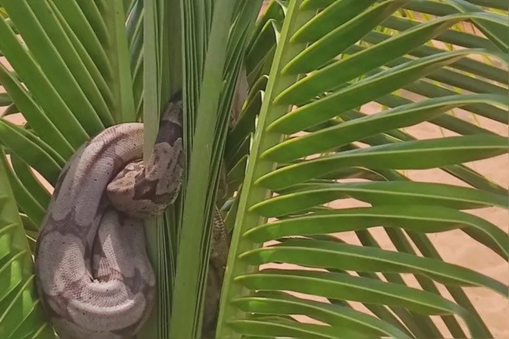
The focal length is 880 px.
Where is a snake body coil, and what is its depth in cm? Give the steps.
Position in the image: (106, 230)
Edges: (71, 336), (172, 102)
Apparent span = sqrt((172 - 71)^2 + (336 - 102)^2) = 255 px
Physical span: about 27.0 cm
Distance from the camera = focal length * physical span / apparent span = 880 * 27.0 / 255 = 93.2 cm
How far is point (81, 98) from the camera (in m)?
0.911
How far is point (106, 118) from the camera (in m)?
0.957
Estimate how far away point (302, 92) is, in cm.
84.7
